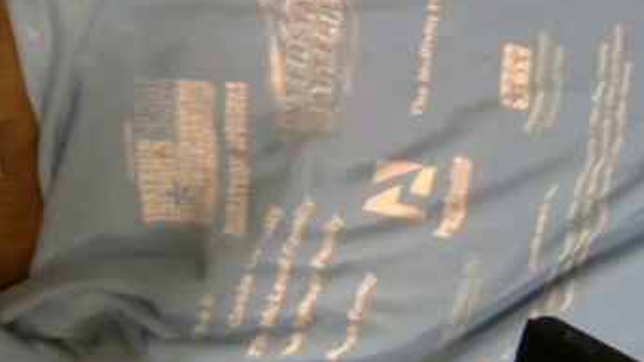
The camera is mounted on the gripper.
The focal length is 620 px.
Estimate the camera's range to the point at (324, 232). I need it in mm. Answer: 395 millimetres
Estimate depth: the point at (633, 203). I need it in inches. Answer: 17.1 inches
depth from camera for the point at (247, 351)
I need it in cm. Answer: 39.2 centimetres
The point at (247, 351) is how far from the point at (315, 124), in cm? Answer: 14.8 centimetres
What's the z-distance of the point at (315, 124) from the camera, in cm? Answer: 38.7 centimetres
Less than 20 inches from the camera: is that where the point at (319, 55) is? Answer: Yes
